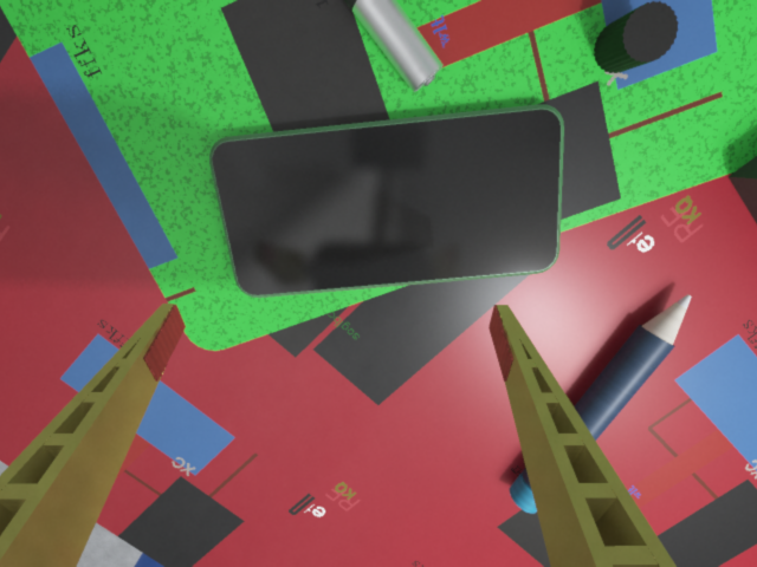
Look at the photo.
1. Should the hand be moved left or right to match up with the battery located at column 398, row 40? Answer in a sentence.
I'm going with right.
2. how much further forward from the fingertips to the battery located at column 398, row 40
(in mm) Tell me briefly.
70 millimeters or so.
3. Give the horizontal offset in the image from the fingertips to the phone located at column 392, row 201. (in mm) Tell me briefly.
19 millimeters to the right or so.
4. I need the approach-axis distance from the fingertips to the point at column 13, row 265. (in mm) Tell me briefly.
Roughly 54 millimeters.
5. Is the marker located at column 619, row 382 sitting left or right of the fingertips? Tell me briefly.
Easy: right.
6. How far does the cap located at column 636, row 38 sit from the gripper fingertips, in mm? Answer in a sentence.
It's 139 millimeters.
